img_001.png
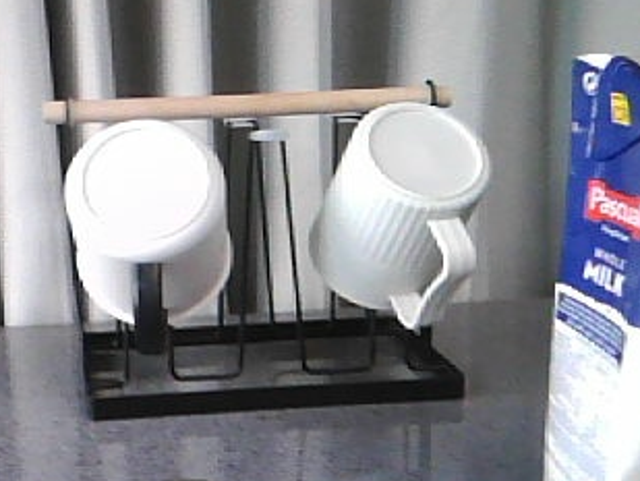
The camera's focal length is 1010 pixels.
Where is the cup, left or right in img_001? left
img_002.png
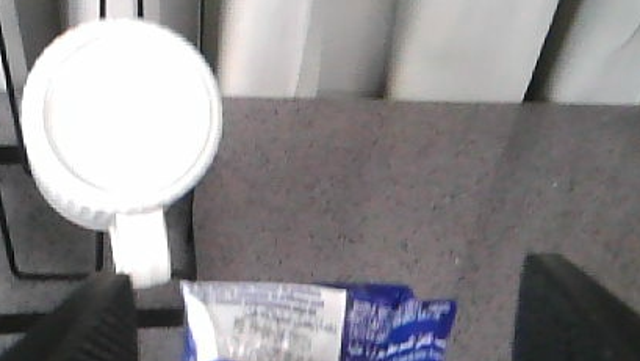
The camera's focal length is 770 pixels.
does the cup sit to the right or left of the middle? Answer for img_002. left
